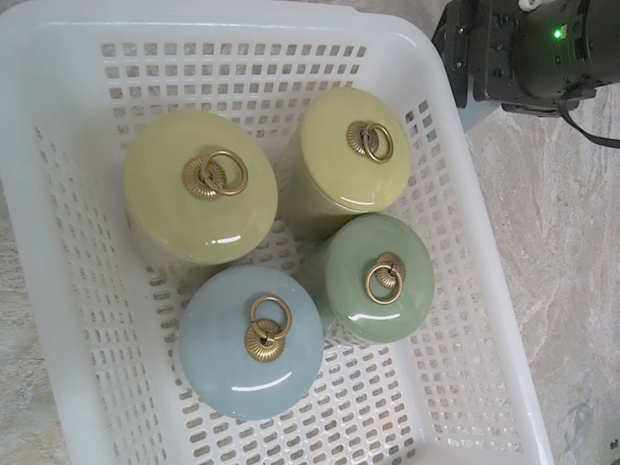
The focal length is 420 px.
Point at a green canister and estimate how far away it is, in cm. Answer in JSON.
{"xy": [366, 277], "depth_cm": 25.7}
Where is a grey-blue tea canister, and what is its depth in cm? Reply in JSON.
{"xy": [250, 334], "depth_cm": 21.7}
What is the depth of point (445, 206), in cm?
30.4
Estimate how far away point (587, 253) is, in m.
0.495
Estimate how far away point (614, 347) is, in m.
0.495
